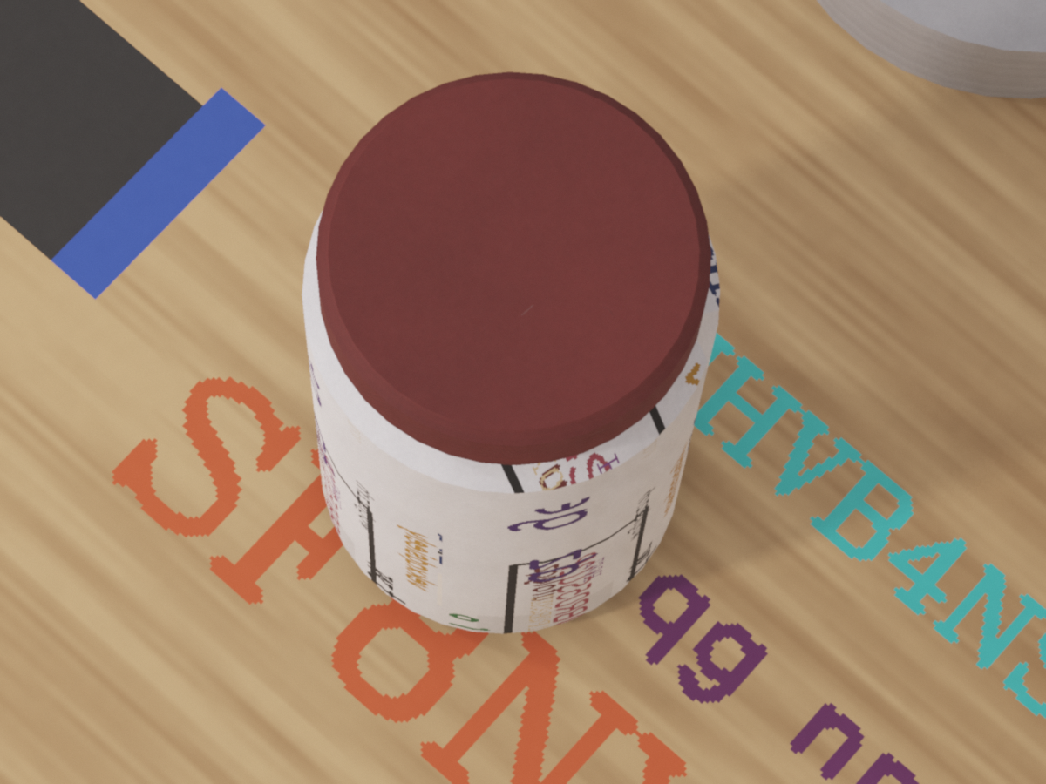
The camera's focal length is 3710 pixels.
Find the depth of the jar seen at x=507, y=348. I need it in centimetres. A rough figure will do.

58

Between the spot at x=318, y=283 and the spot at x=43, y=88, which is further from where the shot was taken?

spot at x=43, y=88

Next, the distance between the jar seen at x=507, y=348 and the spot at x=43, y=88. I need it in centimetres. A rough figure will do.

18

What's the distance to the spot at x=72, y=549 from the camera position, in centimetres? A rough figure will do.

70

Which one is more in the foreground, the spot at x=497, y=456 or the spot at x=80, y=499?

spot at x=497, y=456

Has the spot at x=652, y=405 got more than 100cm of space between it and the camera? (yes/no)

no

